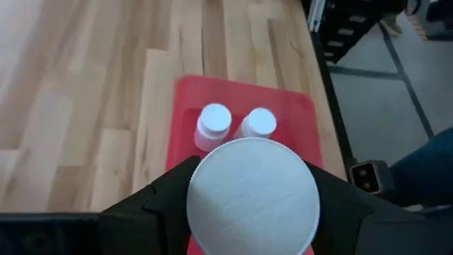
Trimming the image upward from its lower edge, which of the white bottle at (214, 119) or the white cap at (253, 197) is the first to be trimmed off?
=> The white cap
If I tell someone to run a cable straight from the camera to one object, which needs more cable, the white bottle at (214, 119) or the white cap at (253, 197)?
=> The white bottle
